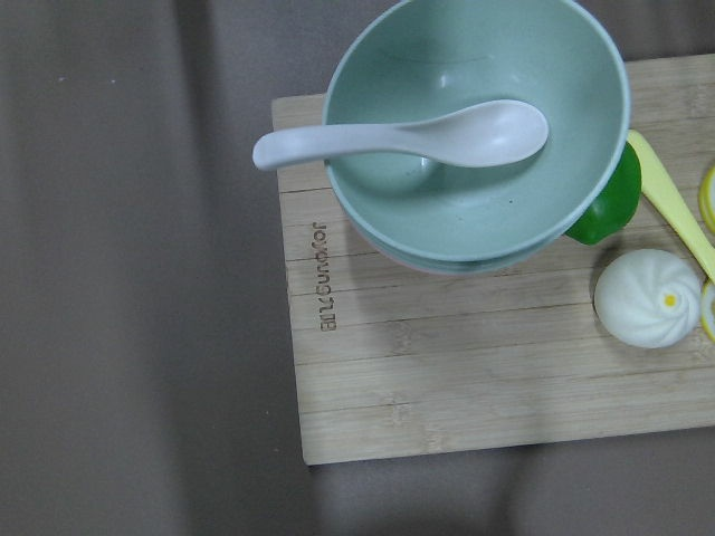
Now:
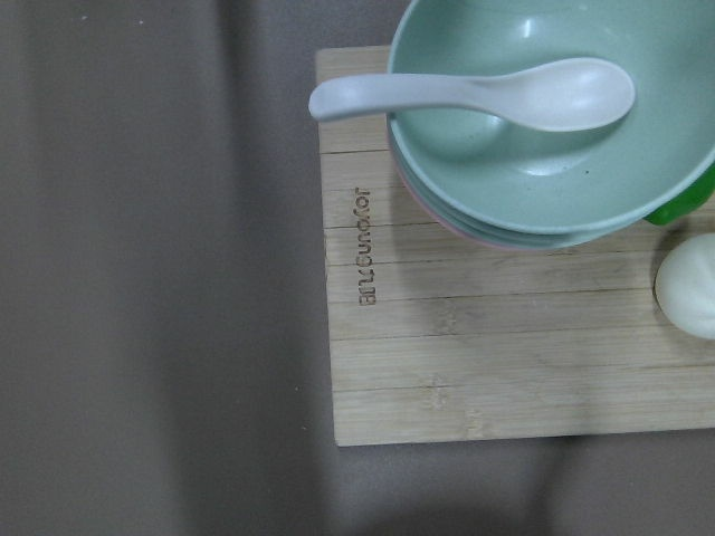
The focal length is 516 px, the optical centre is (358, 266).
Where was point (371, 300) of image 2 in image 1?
[332, 326]
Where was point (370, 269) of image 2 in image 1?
[329, 297]
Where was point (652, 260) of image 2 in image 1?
[591, 277]
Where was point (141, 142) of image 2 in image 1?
[116, 189]
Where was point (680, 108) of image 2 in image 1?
[583, 143]
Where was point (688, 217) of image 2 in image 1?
[620, 235]
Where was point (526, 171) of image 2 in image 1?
[458, 203]
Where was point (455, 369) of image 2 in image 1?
[413, 386]
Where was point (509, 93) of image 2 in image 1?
[435, 135]
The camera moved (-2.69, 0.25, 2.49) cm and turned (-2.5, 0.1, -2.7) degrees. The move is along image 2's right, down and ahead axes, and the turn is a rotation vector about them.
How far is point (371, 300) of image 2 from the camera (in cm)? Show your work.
Match in image 1: (332, 326)
Lens distortion: small
With the camera's turn undone = (332, 326) rotated by (2.5, -0.1, 2.7) degrees = (329, 302)
Shift in x = 329 - 371 = -42 px
Pixels from centre = 329 - 358 = -29 px
Depth = (focal length × move right - pixels from centre × move ahead) / shift = (516 × (-2.69) - (-29) × 2.49) / (-42) = (-1388.04 - (-72.21)) / (-42) = -1315.83 / (-42) = 31.3 cm
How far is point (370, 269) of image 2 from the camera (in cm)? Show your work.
Match in image 1: (329, 297)
Lens distortion: small
With the camera's turn undone = (329, 297) rotated by (2.5, -0.1, 2.7) degrees = (327, 273)
Shift in x = 327 - 370 = -43 px
Pixels from centre = 327 - 358 = -31 px
Depth = (focal length × move right - pixels from centre × move ahead) / shift = (516 × (-2.69) - (-31) × 2.49) / (-43) = (-1388.04 - (-77.19)) / (-43) = -1310.85 / (-43) = 30.5 cm
